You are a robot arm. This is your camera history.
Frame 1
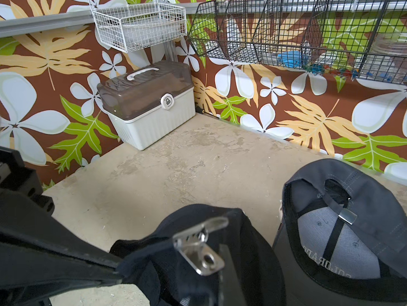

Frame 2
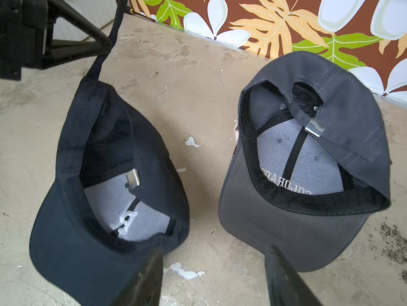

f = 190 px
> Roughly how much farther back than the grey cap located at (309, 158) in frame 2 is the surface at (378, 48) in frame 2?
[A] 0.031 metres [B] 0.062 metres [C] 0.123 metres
C
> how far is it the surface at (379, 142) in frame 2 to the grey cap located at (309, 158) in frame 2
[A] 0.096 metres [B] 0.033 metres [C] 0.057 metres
A
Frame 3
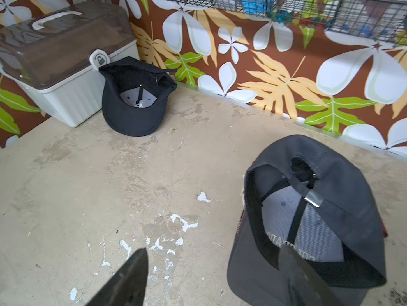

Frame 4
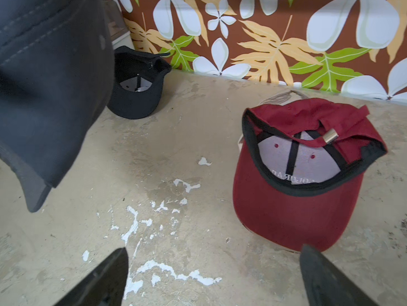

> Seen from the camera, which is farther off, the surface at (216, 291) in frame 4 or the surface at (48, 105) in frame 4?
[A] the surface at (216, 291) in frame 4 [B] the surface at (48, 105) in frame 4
A
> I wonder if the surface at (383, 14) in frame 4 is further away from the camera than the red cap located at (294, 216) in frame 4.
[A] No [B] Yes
B
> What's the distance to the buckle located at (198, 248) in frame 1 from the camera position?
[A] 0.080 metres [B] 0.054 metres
A
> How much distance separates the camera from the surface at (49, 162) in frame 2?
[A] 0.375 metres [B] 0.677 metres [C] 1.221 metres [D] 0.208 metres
A
